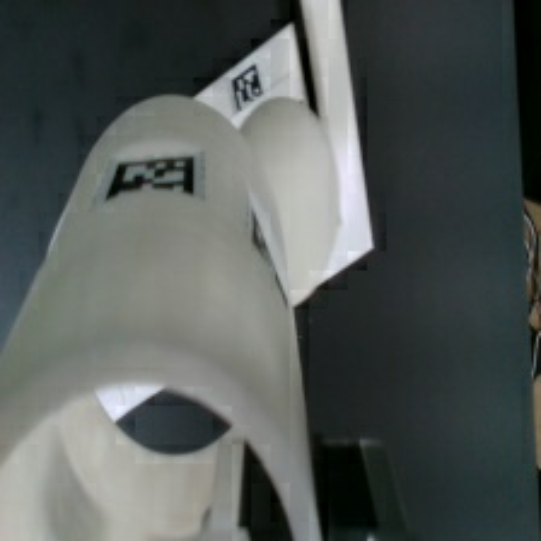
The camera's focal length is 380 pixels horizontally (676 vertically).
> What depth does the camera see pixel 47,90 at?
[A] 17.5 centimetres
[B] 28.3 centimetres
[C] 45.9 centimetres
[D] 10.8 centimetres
[B] 28.3 centimetres
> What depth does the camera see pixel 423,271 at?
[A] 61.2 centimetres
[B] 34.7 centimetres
[B] 34.7 centimetres
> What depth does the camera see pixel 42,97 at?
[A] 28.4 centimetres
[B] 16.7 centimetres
[A] 28.4 centimetres
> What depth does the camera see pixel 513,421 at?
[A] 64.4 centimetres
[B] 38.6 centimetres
[B] 38.6 centimetres
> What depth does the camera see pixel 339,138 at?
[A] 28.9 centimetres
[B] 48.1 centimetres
[A] 28.9 centimetres
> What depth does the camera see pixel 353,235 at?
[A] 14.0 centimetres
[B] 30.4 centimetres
[B] 30.4 centimetres
